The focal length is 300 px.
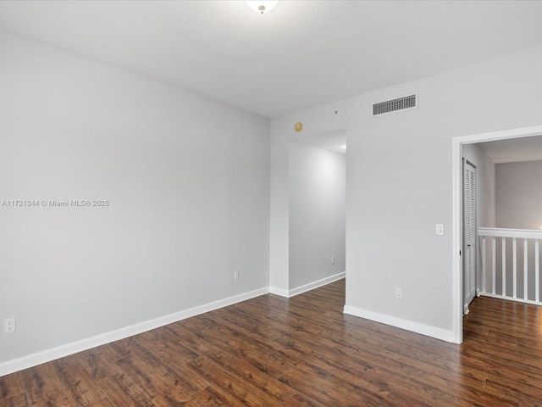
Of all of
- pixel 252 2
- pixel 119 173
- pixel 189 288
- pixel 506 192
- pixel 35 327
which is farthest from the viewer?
pixel 506 192

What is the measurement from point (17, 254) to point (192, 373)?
6.10ft

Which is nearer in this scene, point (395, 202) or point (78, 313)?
point (78, 313)

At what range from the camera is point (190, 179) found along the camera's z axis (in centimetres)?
396

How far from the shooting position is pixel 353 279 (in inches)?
161

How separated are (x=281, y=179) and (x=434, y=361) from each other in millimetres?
3142

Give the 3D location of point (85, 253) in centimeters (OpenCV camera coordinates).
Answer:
(-187, 51, 305)

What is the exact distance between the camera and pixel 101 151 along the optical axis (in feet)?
10.3

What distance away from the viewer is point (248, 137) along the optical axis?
4.76m

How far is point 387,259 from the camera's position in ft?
12.4

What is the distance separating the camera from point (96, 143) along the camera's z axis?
3.12 meters

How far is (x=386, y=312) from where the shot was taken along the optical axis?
3760 millimetres

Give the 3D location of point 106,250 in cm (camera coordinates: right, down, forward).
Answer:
(-174, 50, 319)

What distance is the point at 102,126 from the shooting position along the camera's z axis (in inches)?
125

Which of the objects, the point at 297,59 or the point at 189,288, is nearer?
the point at 297,59

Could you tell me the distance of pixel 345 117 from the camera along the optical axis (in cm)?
417

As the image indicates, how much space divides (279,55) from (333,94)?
49.7 inches

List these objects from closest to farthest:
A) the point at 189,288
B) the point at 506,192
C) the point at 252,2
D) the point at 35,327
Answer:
the point at 252,2 < the point at 35,327 < the point at 189,288 < the point at 506,192

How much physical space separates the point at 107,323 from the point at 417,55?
13.8ft

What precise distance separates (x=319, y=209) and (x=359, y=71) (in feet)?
8.77

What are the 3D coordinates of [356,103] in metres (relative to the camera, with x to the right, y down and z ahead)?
(1.16, -1.34, 4.06)

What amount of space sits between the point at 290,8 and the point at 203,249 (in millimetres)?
2981

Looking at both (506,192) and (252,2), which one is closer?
(252,2)
